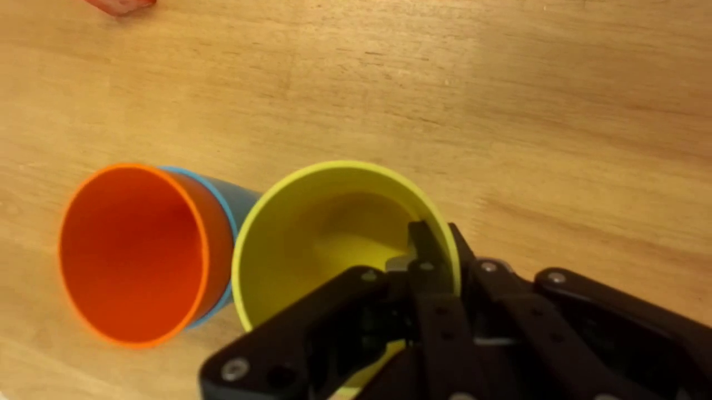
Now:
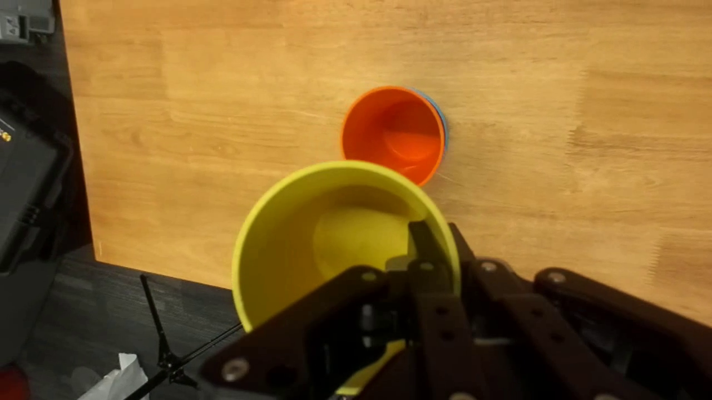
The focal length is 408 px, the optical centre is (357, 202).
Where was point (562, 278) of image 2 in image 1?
on the gripper
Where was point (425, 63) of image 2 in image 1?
[278, 145]
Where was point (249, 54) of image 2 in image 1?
[63, 89]
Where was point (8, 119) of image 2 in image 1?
out of view
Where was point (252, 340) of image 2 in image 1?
on the gripper
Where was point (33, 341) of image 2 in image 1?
out of view
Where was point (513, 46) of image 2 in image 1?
[391, 147]
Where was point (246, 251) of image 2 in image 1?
moved
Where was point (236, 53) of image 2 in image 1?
[48, 83]
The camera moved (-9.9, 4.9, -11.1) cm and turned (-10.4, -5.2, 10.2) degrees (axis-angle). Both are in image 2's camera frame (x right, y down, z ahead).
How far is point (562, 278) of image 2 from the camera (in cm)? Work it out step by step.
Same point in image 1: it moves with the camera, so can't triangulate
Estimated depth ≈ 11.9 cm
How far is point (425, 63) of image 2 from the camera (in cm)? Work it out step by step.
Same point in image 1: (278, 145)
Lens distortion: small
With the camera's turn undone = (278, 145) rotated by (10.4, 5.2, -10.2) degrees = (298, 81)
Shift in x = 298 - 425 = -127 px
Pixels from centre = 298 - 357 = -59 px
Depth = (focal length * move right - pixels from centre * move ahead) / shift = (408 * (-9.9) - (-59) * (-11.1)) / (-127) = (-4039.2 - 654.9) / (-127) = -4694.1 / (-127) = 37.0 cm
